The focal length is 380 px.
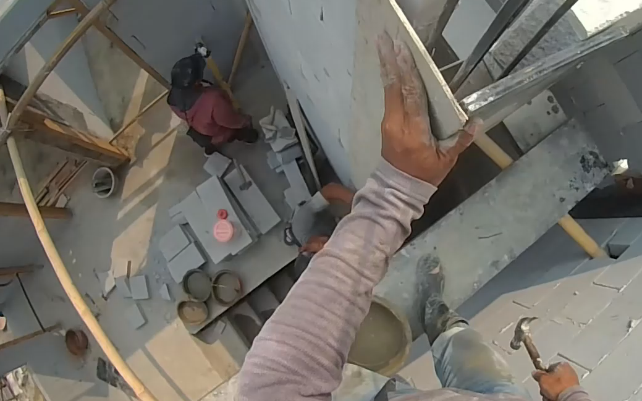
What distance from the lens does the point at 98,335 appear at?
57.55 inches

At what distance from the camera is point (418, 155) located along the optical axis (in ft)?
1.192

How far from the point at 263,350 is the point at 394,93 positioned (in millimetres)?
290

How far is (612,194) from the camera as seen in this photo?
160.5cm

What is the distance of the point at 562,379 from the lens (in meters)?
0.523

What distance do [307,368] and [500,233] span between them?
3.913ft

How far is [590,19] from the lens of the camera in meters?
0.291

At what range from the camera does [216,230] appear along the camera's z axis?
2579mm

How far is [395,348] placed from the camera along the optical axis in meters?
1.244

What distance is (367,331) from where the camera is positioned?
132.9 cm

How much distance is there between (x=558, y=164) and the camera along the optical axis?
4.400 feet

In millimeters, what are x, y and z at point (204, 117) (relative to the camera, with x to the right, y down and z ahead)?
(-749, -498, 2261)

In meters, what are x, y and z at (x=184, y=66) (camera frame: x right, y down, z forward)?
(-0.839, -0.754, 2.032)

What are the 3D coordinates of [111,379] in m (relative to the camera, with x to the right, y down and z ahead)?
(-2.531, 1.893, 3.496)
